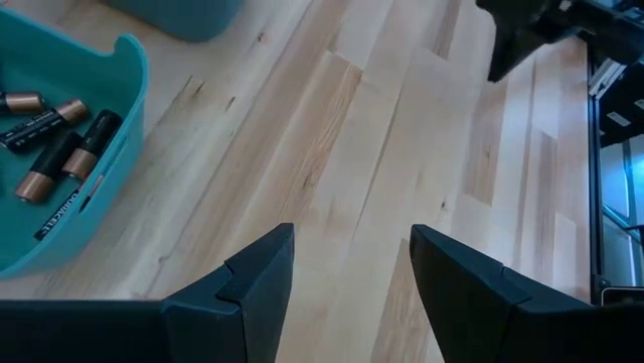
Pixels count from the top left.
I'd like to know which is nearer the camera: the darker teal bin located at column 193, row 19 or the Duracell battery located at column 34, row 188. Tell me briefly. Closer: the Duracell battery
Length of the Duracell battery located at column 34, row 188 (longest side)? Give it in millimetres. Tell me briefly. Approximately 49 millimeters.
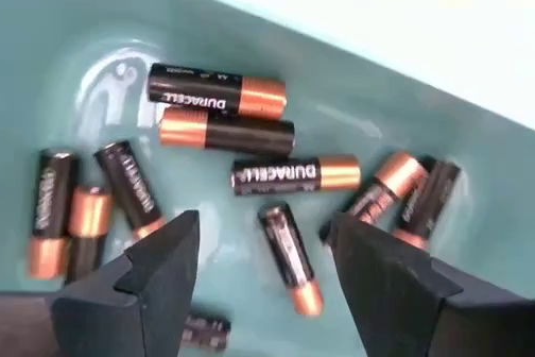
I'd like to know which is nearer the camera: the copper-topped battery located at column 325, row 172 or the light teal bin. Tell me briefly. Closer: the light teal bin
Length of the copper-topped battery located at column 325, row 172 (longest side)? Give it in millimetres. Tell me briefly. Approximately 46 millimeters.
